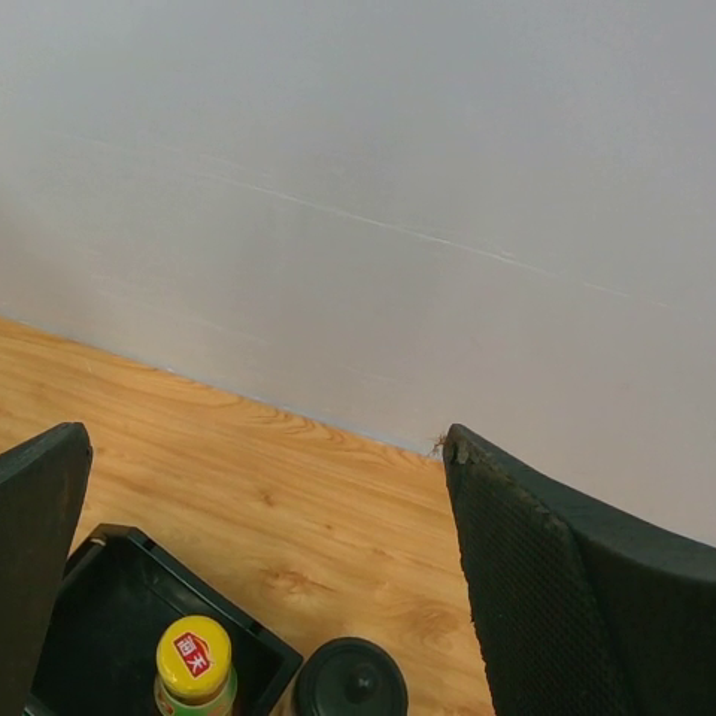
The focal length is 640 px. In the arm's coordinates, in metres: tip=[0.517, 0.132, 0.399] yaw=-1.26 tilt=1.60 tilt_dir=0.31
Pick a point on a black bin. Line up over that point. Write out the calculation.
Black bin: at (106, 621)
Spot straight below the gripper: (227, 667)
Error right in the image ≈ -0.085 m
Error up in the image ≈ 0.081 m
Image right, in the arm's axes = (cos(yaw), sin(yaw)) = (cos(-1.26), sin(-1.26)) = (0.306, -0.952)
Image up, in the arm's axes = (-sin(yaw), cos(yaw)) = (0.952, 0.306)
Move = error right × image right + error up × image up = -0.085 × (0.306, -0.952) + 0.081 × (0.952, 0.306) = (0.051, 0.106) m
Target = tip + move = (0.517, 0.132) + (0.051, 0.106) = (0.568, 0.238) m
Length of the move = √(0.051² + 0.106²) = 0.118 m
Lined up already (within 0.02 m)? 0.118 ≥ 0.02, so no
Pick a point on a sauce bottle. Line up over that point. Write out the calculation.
Sauce bottle: at (194, 664)
Spot straight below the gripper: (227, 667)
Error right in the image ≈ -0.014 m
Error up in the image ≈ 0.001 m
Image right, in the arm's axes = (cos(yaw), sin(yaw)) = (cos(-1.26), sin(-1.26)) = (0.306, -0.952)
Image up, in the arm's axes = (-sin(yaw), cos(yaw)) = (0.952, 0.306)
Move = error right × image right + error up × image up = -0.014 × (0.306, -0.952) + 0.001 × (0.952, 0.306) = (-0.003, 0.014) m
Target = tip + move = (0.517, 0.132) + (-0.003, 0.014) = (0.514, 0.146) m
Length of the move = √((-0.003)² + 0.014²) = 0.014 m
Lined up already (within 0.02 m)? 0.014 < 0.02, so yes
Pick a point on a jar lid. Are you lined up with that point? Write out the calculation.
Jar lid: at (348, 685)
Spot straight below the gripper: (227, 667)
Error right in the image ≈ 0.069 m
Error up in the image ≈ 0.015 m (measured in the arm's xy plane; from this camera angle, the point appears below the landing spot)
Image right, in the arm's axes = (cos(yaw), sin(yaw)) = (cos(-1.26), sin(-1.26)) = (0.306, -0.952)
Image up, in the arm's axes = (-sin(yaw), cos(yaw)) = (0.952, 0.306)
Move = error right × image right + error up × image up = 0.069 × (0.306, -0.952) + 0.015 × (0.952, 0.306) = (0.035, -0.061) m
Target = tip + move = (0.517, 0.132) + (0.035, -0.061) = (0.552, 0.071) m
Length of the move = √(0.035² + (-0.061)²) = 0.070 m
Lined up (within 0.02 m)? 0.070 ≥ 0.02, so no
